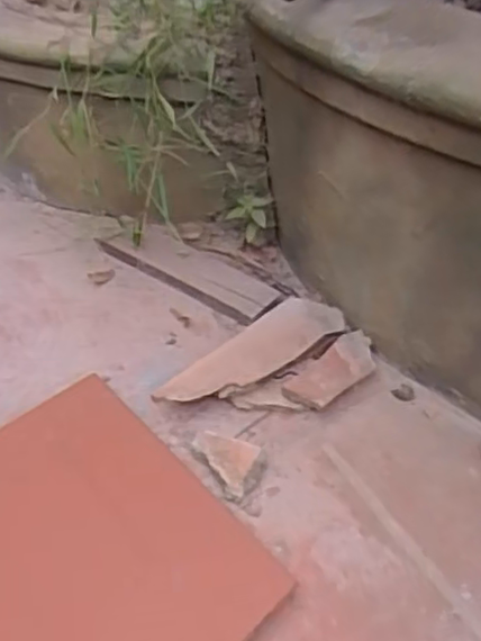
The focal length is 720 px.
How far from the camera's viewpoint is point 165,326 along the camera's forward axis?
31.78 inches

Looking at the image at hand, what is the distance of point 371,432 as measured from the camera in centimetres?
69.1

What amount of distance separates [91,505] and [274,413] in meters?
0.193

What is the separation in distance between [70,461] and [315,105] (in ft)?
1.304

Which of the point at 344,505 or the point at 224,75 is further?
the point at 224,75

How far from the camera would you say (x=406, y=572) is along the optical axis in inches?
22.65

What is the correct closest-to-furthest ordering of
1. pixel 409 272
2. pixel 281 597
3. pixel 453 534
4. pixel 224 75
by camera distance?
pixel 281 597
pixel 453 534
pixel 409 272
pixel 224 75

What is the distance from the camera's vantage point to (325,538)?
0.607 m

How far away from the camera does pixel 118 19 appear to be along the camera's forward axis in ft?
2.777

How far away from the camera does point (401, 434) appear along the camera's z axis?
2.258ft

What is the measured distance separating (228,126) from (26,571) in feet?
1.700

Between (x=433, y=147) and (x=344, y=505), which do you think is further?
(x=344, y=505)

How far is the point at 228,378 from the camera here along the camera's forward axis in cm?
70.6

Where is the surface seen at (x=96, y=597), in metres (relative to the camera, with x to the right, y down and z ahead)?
(-0.117, 0.224, 0.573)

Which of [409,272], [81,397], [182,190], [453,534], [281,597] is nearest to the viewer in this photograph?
[281,597]

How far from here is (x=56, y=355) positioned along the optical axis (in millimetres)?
784

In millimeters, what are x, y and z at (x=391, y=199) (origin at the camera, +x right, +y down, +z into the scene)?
(132, -105, 633)

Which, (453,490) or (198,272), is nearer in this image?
(453,490)

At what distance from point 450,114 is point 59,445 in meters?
0.454

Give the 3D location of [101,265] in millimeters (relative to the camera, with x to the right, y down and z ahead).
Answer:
(-171, -66, 893)

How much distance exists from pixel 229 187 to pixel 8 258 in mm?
302

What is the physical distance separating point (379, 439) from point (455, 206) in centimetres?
23.3

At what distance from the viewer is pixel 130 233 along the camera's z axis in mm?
892
